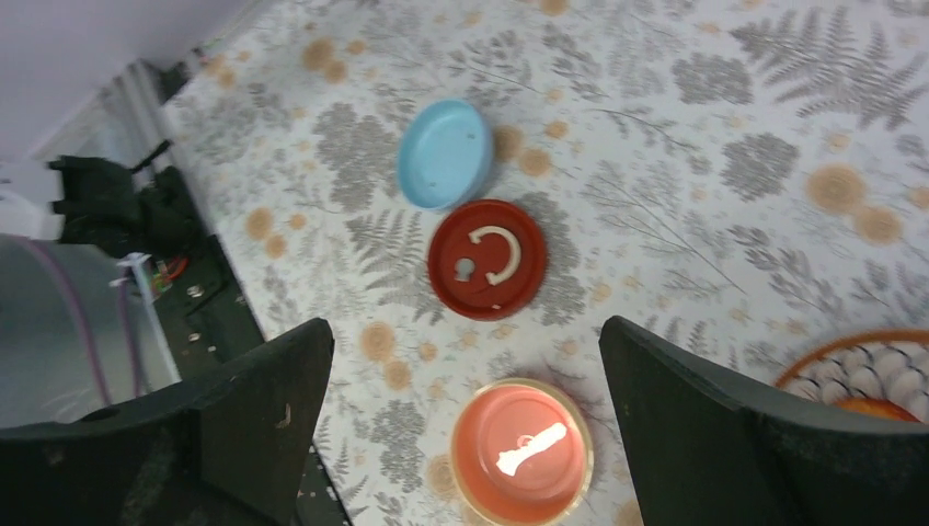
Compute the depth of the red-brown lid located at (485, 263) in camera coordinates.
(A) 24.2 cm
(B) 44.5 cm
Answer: (B)
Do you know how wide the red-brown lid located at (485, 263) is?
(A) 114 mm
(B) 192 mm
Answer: (A)
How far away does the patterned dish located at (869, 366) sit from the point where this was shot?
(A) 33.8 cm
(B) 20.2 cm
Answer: (A)
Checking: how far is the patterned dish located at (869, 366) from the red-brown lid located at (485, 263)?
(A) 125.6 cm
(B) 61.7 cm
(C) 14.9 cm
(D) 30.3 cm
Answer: (D)
